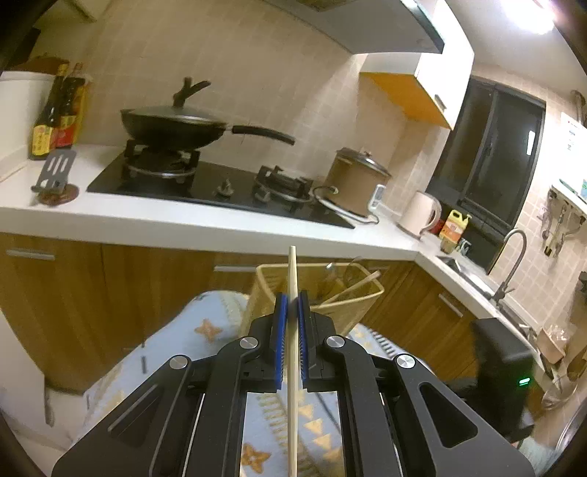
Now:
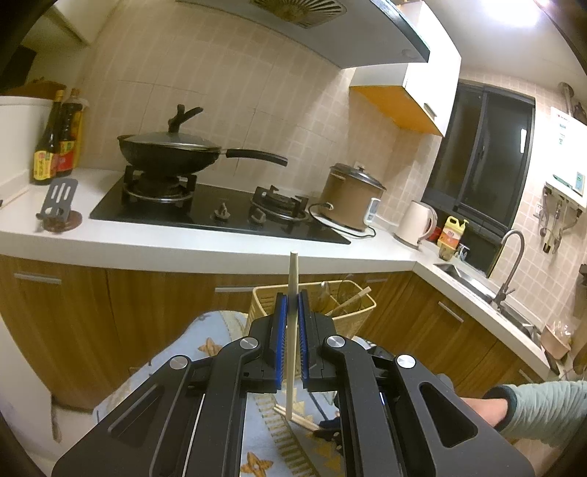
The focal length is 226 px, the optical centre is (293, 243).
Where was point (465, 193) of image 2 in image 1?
[470, 188]
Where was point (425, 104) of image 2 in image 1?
[435, 95]
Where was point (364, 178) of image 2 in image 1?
[370, 164]
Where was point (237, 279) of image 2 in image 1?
[238, 258]
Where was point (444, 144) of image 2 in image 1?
[451, 137]
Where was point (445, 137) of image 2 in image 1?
[454, 130]
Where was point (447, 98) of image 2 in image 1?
[458, 92]
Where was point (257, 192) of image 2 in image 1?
[261, 171]
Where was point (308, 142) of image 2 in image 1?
[315, 124]
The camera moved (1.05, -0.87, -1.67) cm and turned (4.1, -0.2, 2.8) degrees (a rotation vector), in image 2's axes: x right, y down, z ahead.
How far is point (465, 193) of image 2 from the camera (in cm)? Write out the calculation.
Match in image 1: (470, 188)
Lens distortion: too large to triangulate
Estimated depth ≈ 118.2 cm
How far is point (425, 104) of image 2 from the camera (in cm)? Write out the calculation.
Match in image 1: (435, 95)
Lens distortion: too large to triangulate
Estimated depth ≈ 82.3 cm
